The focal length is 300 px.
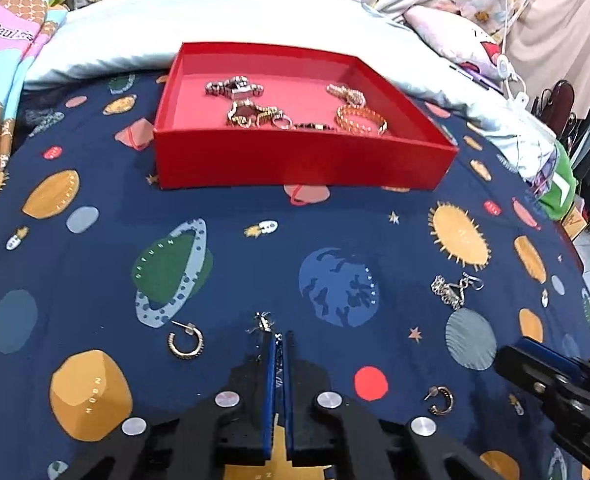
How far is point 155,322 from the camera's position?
14.0 cm

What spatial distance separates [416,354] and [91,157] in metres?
0.287

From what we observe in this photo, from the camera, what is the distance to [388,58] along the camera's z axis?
0.491 metres

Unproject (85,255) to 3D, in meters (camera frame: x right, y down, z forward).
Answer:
(-0.128, 0.007, 0.153)

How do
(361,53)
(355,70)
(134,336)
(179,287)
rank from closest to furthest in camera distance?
(134,336)
(179,287)
(355,70)
(361,53)

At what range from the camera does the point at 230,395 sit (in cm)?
7.5

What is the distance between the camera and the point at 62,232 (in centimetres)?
15.9

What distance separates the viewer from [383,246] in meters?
0.207

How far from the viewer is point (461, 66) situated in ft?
2.677

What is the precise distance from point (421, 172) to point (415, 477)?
0.780ft

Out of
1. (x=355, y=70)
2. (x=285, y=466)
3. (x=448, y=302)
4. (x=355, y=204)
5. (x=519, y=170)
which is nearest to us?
(x=285, y=466)

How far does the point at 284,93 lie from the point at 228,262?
25.3 centimetres

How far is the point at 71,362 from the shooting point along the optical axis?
11.4 cm

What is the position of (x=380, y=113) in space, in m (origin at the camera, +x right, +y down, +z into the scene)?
(0.105, -0.154, 0.335)

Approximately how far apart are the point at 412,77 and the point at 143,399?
1.778 feet

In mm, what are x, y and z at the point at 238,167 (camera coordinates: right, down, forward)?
(-38, -50, 200)

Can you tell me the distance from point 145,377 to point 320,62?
412 millimetres

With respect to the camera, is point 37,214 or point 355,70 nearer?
point 37,214

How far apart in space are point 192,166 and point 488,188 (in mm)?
324

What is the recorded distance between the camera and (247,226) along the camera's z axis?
0.632 ft

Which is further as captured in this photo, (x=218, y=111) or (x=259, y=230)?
(x=218, y=111)

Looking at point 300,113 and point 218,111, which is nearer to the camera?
point 218,111

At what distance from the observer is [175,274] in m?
0.160
